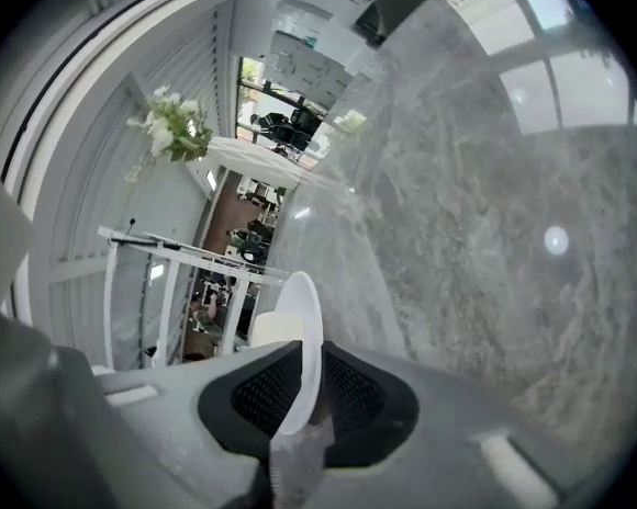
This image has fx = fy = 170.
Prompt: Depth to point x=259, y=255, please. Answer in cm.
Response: Roughly 114.2 centimetres from the viewpoint.

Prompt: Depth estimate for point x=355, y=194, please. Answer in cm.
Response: Depth: 15.0 centimetres.

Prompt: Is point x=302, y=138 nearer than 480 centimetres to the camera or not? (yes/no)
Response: yes

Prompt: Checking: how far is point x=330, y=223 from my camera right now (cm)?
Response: About 17.9 centimetres.

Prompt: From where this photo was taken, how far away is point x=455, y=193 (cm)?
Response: Roughly 7.0 centimetres.

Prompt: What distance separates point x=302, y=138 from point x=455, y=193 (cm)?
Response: About 321.1 centimetres, straight-line.

